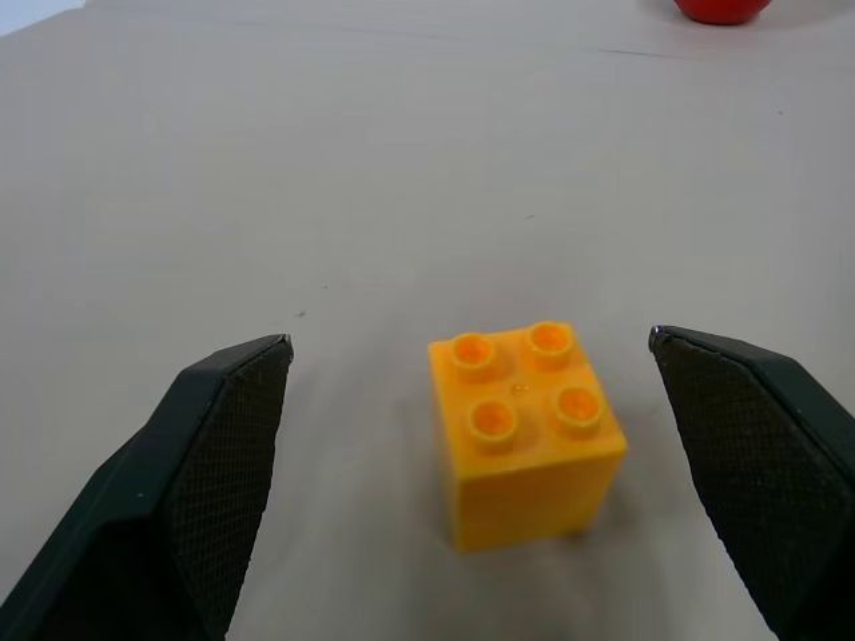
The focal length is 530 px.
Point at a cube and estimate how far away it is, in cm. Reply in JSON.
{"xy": [525, 434], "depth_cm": 9.4}
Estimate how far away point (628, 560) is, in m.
0.106
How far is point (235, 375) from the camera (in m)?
0.074
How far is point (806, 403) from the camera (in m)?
0.065
